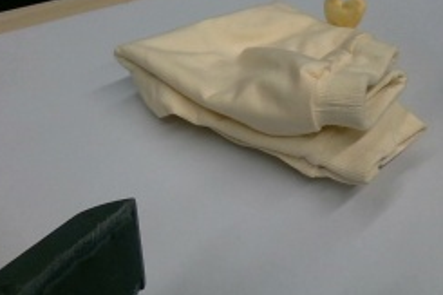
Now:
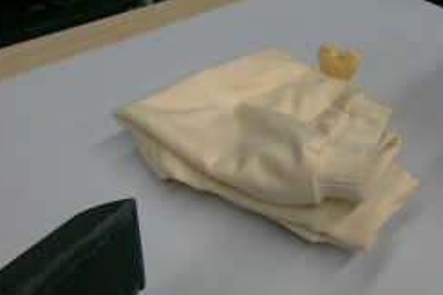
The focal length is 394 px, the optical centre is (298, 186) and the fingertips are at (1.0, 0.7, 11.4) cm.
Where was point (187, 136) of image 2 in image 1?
[185, 71]
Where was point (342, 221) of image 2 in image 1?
[341, 153]
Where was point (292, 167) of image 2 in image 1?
[289, 90]
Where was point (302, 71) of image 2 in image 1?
[308, 23]
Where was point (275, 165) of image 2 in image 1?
[272, 90]
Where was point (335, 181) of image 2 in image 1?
[333, 104]
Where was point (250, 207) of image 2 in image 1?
[248, 142]
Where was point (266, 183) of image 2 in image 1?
[263, 109]
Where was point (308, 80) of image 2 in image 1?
[313, 30]
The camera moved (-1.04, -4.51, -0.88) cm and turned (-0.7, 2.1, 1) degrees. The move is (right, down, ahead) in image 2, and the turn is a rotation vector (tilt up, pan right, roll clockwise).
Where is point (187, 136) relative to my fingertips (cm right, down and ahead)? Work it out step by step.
Same point in image 1: (185, 71)
Lens distortion: small
Corrected for the turn = (185, 71) rotated by (0.7, -2.1, -1) degrees = (167, 67)
Disparity in y = 67 - 136 = -69 px
Pixels from centre = 67 - 186 = -119 px
Depth = (focal length × move down - pixels from centre × move ahead) / disparity = (394 × (-4.51) - (-119) × (-0.88)) / (-69) = (-1776.94 - 104.72) / (-69) = -1881.66 / (-69) = 27.3 cm
Right of the camera = (x - centre x) × depth / focal length = (187 - 298) × 27.3 / 394 = -7.7 cm
Down from the camera = (y - centre y) × depth / focal length = (136 - 186) × 27.3 / 394 = -3.5 cm
Offset = (right, down, depth) - fingertips = (-7.7, -3.5, 27.3) - (1.0, 0.7, 11.4) = (-8.7, -4.2, 15.9) cm
Would closing now pinch that exact spot? no
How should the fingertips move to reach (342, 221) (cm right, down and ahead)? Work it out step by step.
Same point in image 1: (341, 153)
Lens distortion: small
Corrected for the turn = (341, 153) rotated by (0.7, -2.1, -1) degrees = (326, 148)
Disparity in y = 148 - 221 = -73 px
Pixels from centre = 148 - 186 = -38 px
Depth = (focal length × move down - pixels from centre × move ahead) / disparity = (394 × (-4.51) - (-38) × (-0.88)) / (-73) = (-1776.94 - 33.44) / (-73) = -1810.38 / (-73) = 24.8 cm
Right of the camera = (x - centre x) × depth / focal length = (342 - 298) × 24.8 / 394 = 2.8 cm
Down from the camera = (y - centre y) × depth / focal length = (221 - 186) × 24.8 / 394 = 2.2 cm
Offset = (right, down, depth) - fingertips = (2.8, 2.2, 24.8) - (1.0, 0.7, 11.4) = (1.8, 1.5, 13.4) cm
Would closing now pinch that exact spot? no
